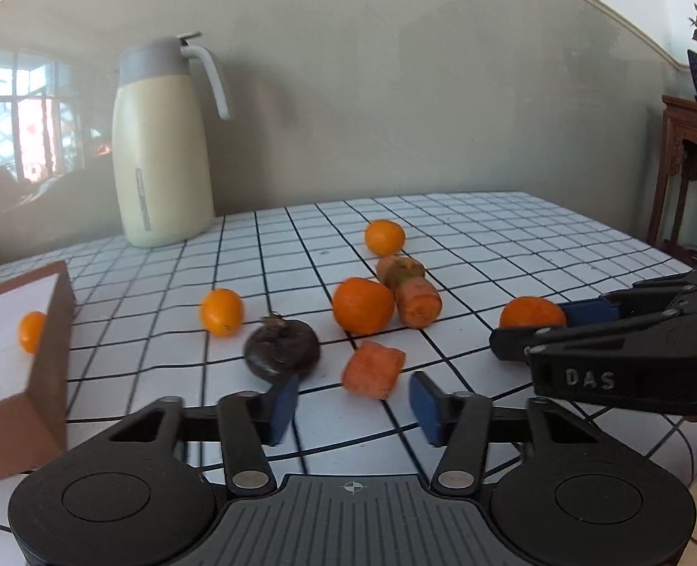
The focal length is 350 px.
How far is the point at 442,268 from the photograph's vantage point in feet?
1.064

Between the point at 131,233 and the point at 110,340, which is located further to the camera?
the point at 131,233

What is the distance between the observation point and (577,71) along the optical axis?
600 mm

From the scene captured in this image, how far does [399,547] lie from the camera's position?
0.140 feet

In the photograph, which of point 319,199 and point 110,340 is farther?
point 319,199

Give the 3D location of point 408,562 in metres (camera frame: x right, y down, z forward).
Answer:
(0.009, 0.041, 0.039)

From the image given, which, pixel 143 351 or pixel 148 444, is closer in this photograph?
pixel 148 444

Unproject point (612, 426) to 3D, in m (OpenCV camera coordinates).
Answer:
(0.144, 0.077, 0.139)

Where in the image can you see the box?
[50,341]

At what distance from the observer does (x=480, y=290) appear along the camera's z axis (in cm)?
28.3

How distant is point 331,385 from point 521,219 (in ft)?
1.375

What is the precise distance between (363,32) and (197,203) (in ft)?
1.287

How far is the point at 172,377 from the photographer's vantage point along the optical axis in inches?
7.57

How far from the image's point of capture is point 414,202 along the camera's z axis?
55.6 cm

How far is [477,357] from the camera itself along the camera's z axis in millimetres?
203

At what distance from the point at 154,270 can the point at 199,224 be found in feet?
0.357

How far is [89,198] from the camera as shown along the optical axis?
466 mm

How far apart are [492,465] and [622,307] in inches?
4.62

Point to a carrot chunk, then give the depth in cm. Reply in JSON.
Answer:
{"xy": [373, 376], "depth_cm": 16.5}
